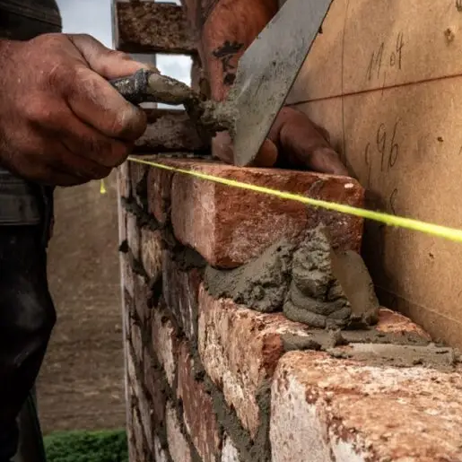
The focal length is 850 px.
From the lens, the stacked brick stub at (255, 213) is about 20 in away.
